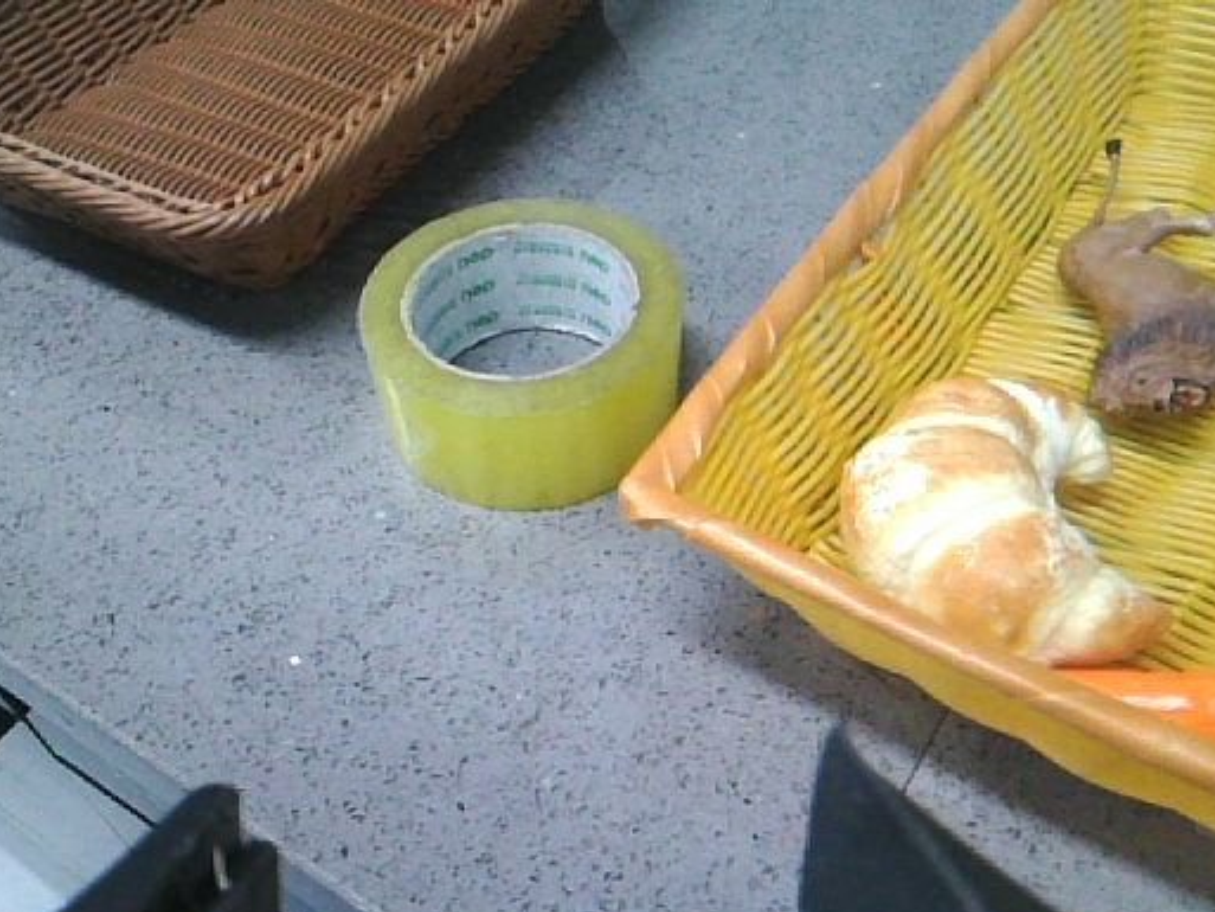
1. After a vertical flip (top swapped with bottom), which half of the image would the part of the yellow basket located at [929, 283] be in, left or right?
1: left 2: right
2: right
2. Turning the picture 90 degrees clockwise into portrait, which half would hold the yellow basket located at [929, 283], the top or bottom?
1: top 2: bottom
2: bottom
